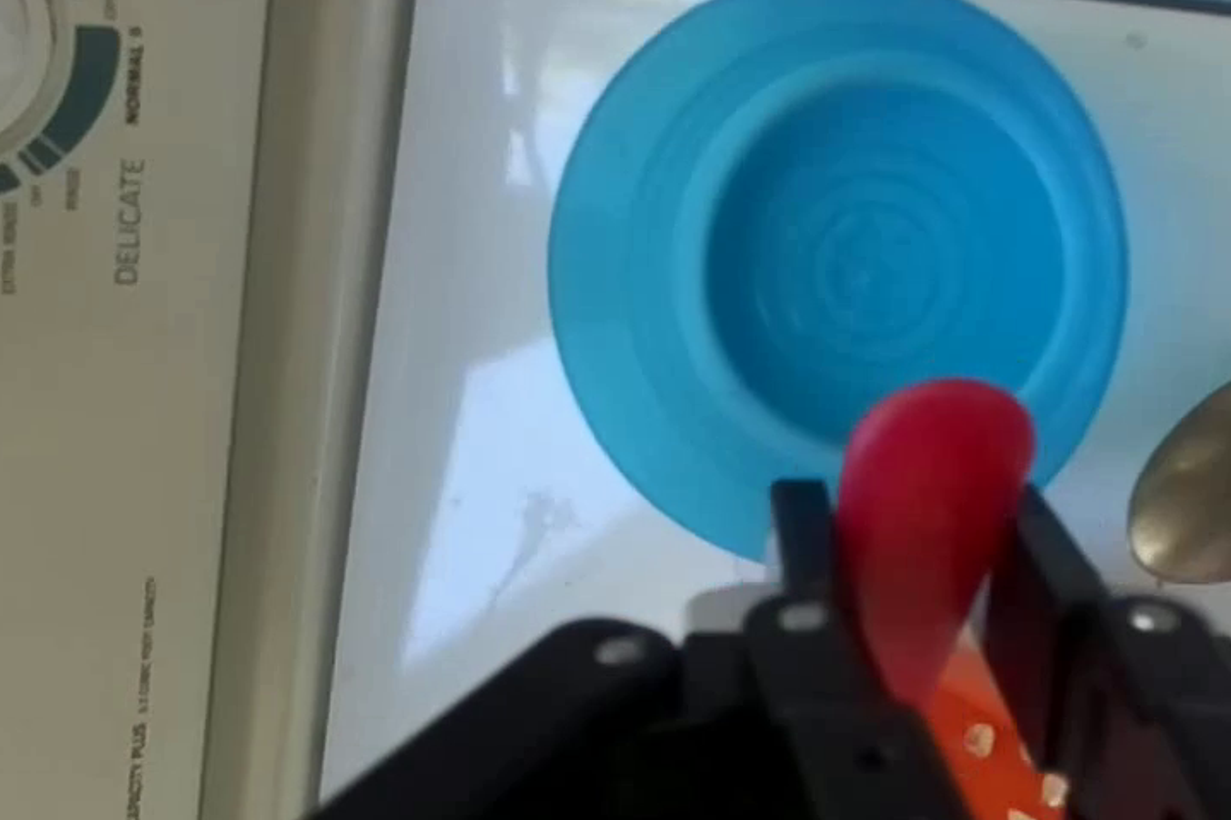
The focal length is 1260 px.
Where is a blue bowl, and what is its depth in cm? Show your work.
Pixel: (839, 237)
Edge pixels: (554, 324), (1112, 177)
Apparent size = sqrt((1112 - 554)^2 + (324 - 177)^2) = 577 px
Actual size ≈ 11.9 cm
Distance from the camera = focal length * actual size / apparent size = 1260 * 11.9 / 577 = 26.0 cm
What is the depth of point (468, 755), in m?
0.104
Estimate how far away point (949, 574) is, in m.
0.159
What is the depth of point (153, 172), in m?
0.321
